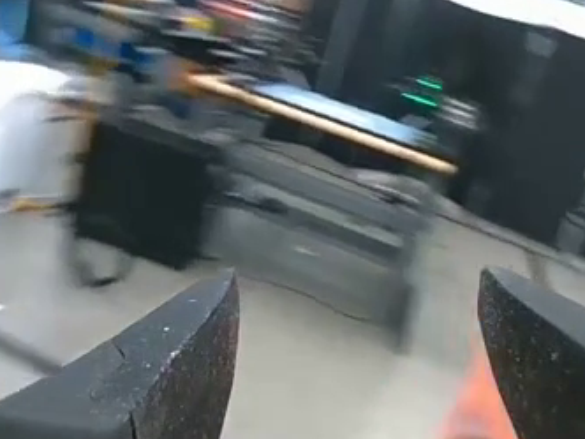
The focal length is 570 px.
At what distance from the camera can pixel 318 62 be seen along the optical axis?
3.484 meters

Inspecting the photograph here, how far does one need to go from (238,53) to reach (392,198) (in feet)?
3.781

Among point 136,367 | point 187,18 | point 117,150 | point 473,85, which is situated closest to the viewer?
point 136,367

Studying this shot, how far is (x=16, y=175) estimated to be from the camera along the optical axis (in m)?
2.715

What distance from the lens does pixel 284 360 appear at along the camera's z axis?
7.512 ft

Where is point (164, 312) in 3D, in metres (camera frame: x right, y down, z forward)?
(-0.019, 0.014, 0.084)

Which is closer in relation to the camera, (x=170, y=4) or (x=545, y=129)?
(x=170, y=4)

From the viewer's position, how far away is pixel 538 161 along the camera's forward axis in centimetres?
367.8

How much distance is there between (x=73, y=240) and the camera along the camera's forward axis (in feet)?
8.390

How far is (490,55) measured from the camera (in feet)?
11.443

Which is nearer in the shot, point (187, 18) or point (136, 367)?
point (136, 367)

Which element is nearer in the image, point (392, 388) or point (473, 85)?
point (392, 388)

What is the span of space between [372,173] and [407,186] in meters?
0.185

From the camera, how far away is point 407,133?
274.0cm

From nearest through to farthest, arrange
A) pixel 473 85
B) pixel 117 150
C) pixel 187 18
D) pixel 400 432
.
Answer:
pixel 400 432, pixel 117 150, pixel 187 18, pixel 473 85

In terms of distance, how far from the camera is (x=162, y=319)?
81 millimetres

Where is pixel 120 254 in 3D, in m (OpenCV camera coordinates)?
(-0.771, 0.156, 2.584)

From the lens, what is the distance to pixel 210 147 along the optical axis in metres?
2.558

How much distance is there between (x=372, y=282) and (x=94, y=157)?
4.642ft

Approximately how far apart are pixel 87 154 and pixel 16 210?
619mm

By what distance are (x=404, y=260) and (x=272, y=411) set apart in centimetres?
109.2

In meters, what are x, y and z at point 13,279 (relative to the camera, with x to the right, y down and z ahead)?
(-1.087, 0.231, 2.249)

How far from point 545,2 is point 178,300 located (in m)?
3.877
